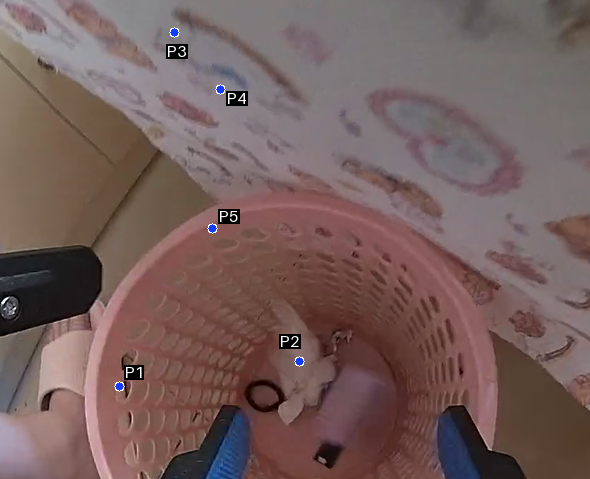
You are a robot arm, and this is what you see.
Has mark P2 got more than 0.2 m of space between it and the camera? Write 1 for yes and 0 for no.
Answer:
1
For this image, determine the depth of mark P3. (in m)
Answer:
0.100 m.
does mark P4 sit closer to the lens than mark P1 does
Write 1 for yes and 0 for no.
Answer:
1
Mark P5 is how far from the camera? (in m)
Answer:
0.267 m.
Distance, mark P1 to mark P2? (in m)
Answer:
0.200 m.
